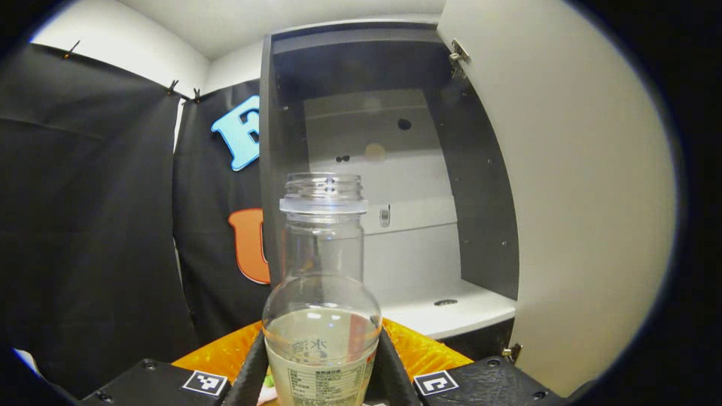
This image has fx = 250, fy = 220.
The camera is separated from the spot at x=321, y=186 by 9.6 centimeters.
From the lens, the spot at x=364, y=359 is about 8.7 centimeters away.
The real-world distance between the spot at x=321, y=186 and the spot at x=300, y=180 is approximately 1.0 centimeters.
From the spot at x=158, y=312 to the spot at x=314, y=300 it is 61.8 centimeters.
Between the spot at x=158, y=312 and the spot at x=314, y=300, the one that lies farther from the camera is the spot at x=158, y=312.
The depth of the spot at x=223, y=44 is 61.6 centimeters.
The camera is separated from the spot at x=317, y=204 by 9.4 centimeters.
